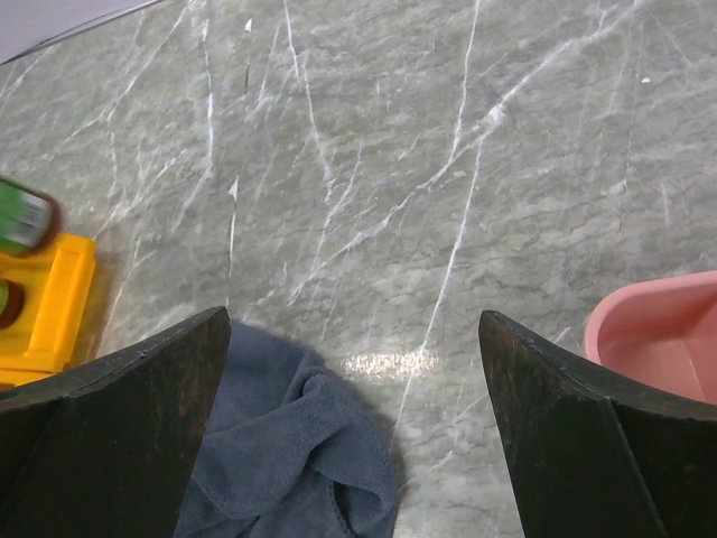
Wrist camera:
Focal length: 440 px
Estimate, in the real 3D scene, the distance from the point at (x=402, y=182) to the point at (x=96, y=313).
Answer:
around 310 millimetres
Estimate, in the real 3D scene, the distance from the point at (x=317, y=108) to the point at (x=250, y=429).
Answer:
around 274 millimetres
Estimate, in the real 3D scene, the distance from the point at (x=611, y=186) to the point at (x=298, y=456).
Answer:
around 265 millimetres
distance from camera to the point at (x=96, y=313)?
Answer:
around 412 millimetres
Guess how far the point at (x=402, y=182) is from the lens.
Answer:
around 344 millimetres
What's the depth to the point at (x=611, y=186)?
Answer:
around 290 millimetres
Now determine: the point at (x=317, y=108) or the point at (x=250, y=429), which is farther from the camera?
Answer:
the point at (x=317, y=108)
